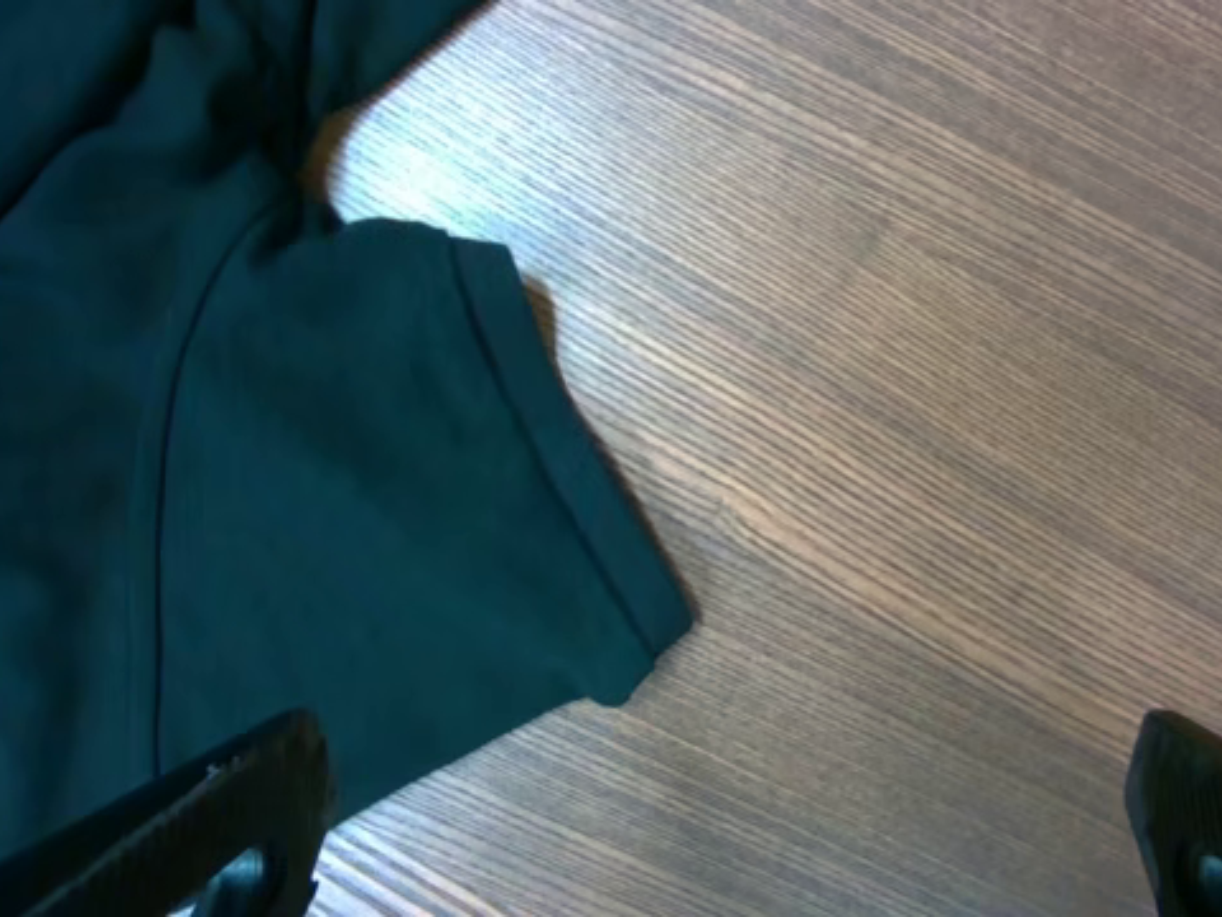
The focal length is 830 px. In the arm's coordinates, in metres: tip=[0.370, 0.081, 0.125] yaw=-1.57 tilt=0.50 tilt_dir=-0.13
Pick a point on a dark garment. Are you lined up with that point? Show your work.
Dark garment: at (273, 508)
Spot straight below the gripper: (697, 598)
Gap right in the image ≈ -0.111 m
Gap up in the image ≈ 0.025 m
Image right, in the arm's axes = (cos(yaw), sin(yaw)) = (cos(-1.57), sin(-1.57)) = (0.001, -1.000)
Image up, in the arm's axes = (-sin(yaw), cos(yaw)) = (1.000, 0.001)
Move = gap right × image right + gap up × image up = -0.111 × (0.001, -1.000) + 0.025 × (1.000, 0.001) = (0.025, 0.111) m
Goal = tip + move = (0.370, 0.081) + (0.025, 0.111) = (0.395, 0.192) m
Distance to move = √(0.025² + 0.111²) = 0.114 m
Lined up (within 0.02 m)? 0.114 ≥ 0.02, so no
